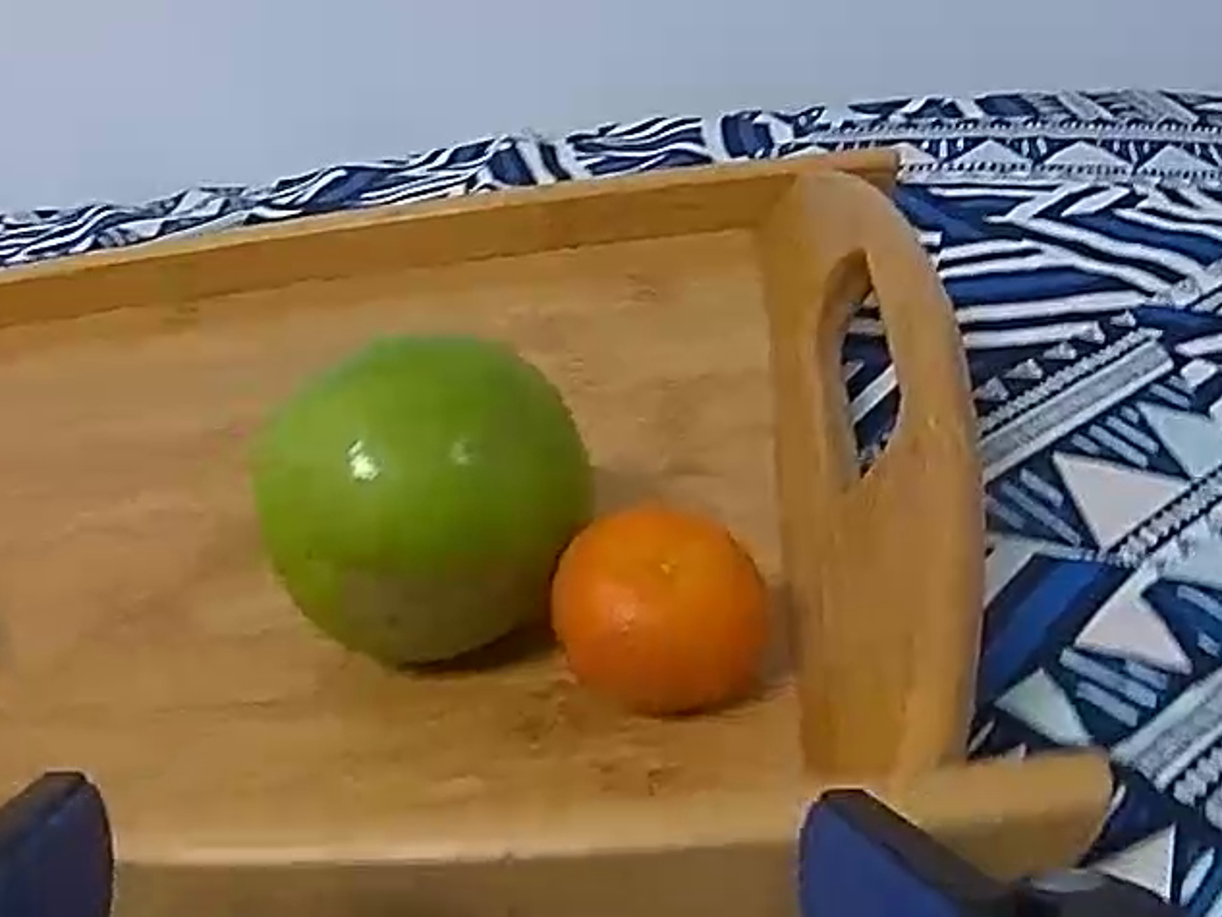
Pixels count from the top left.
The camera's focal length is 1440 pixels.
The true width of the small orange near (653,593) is 3.6 centimeters.
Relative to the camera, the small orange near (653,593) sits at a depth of 23.0 centimeters.
